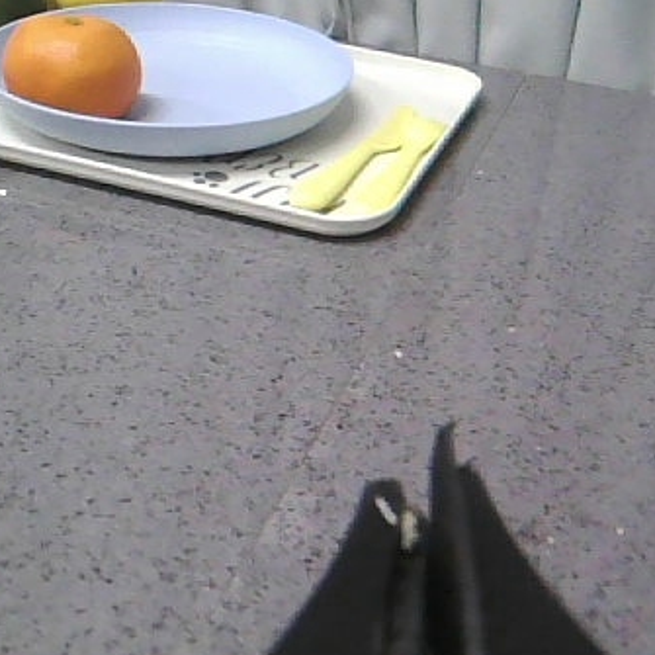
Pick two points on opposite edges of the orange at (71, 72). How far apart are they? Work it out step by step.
Actual span: about 5.6 cm
Edges: (65, 108), (81, 14)
Apparent span = sqrt((81 - 65)^2 + (108 - 14)^2) = 95 px
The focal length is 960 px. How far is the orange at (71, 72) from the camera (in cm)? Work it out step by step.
Distance from the camera = focal length * actual span / apparent span = 960 * 5.6 / 95 = 56.6 cm
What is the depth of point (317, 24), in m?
0.774
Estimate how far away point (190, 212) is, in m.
0.497
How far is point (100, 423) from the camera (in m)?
0.352
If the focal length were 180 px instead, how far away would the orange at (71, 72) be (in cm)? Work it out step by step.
Distance from the camera = focal length * actual span / apparent span = 180 * 5.6 / 95 = 10.6 cm
